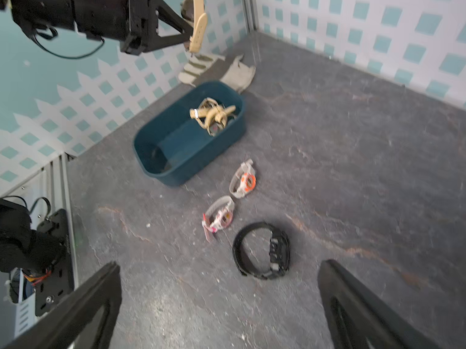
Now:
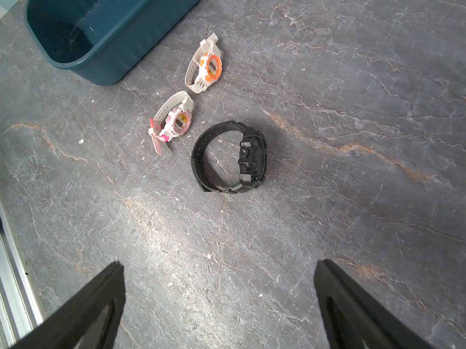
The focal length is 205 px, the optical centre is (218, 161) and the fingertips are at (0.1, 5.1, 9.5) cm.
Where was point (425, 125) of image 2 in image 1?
[411, 238]
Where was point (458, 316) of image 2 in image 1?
out of view
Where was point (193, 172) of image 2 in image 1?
[233, 258]
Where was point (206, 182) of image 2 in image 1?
[243, 268]
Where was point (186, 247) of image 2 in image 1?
[224, 326]
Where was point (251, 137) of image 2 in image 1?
[278, 236]
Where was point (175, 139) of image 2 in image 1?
[220, 231]
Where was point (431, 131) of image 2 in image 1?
[417, 243]
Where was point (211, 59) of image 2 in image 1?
[249, 176]
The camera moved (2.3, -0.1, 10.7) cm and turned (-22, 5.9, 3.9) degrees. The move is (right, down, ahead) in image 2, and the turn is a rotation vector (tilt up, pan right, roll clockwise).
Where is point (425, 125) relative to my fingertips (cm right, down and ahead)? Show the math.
Match in image 1: (411, 238)
Lens distortion: small
Corrected for the turn = (411, 238) rotated by (22, -5.9, -3.9) degrees = (368, 142)
Disparity in x = 368 - 425 = -57 px
Pixels from centre = 368 - 218 = 150 px
Depth = (focal length × move right - pixels from centre × move ahead) / disparity = (205 × 2.3 - 150 × 10.7) / (-57) = (471.5 - 1605) / (-57) = -1133.5 / (-57) = 19.9 cm
Right of the camera ≈ 20.1 cm
Down from the camera ≈ -3.2 cm
Offset = (right, down, depth) - fingertips = (20.1, -3.2, 19.9) - (0.1, 5.1, 9.5) = (20.0, -8.3, 10.4) cm
Is that point where the fingertips would close? no
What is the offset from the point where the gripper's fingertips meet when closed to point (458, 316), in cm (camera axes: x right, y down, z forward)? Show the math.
Match in image 1: out of view, so can't triangulate
Depth ≈ 17.6 cm
Right of the camera ≈ 20.6 cm
Down from the camera ≈ 12.4 cm
Offset = (right, down, depth) - fingertips = (20.6, 12.4, 17.6) - (0.1, 5.1, 9.5) = (20.5, 7.3, 8.1) cm
Is that point where the fingertips would close? no
